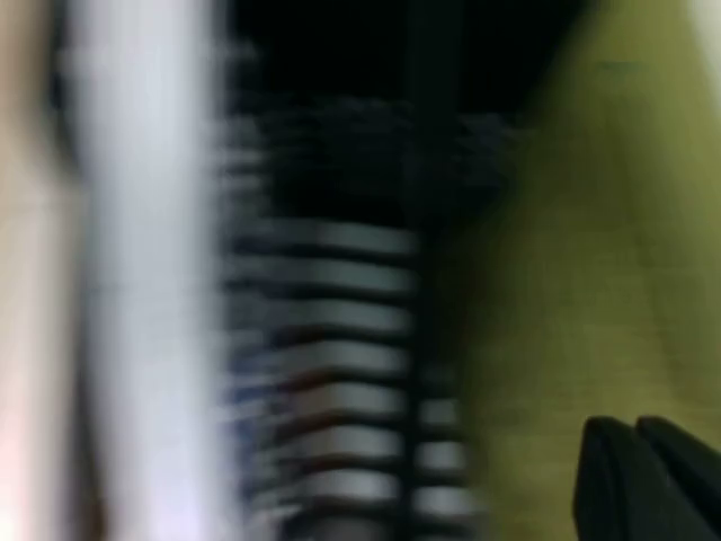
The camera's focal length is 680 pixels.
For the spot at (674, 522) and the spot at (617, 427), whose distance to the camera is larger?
The spot at (617, 427)

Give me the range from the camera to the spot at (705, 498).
Roughly 9.1 centimetres

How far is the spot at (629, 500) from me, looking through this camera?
Roughly 8.9 centimetres

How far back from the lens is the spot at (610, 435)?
Roughly 10.7 centimetres

